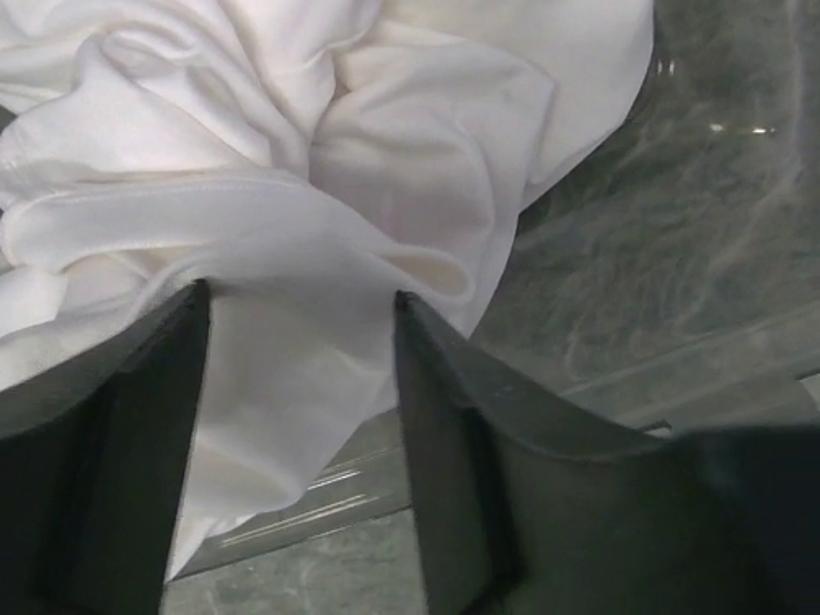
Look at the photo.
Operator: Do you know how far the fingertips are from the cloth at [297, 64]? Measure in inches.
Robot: Roughly 3.2 in
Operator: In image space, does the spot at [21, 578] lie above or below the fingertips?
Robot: Below
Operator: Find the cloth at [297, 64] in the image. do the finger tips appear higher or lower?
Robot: Lower
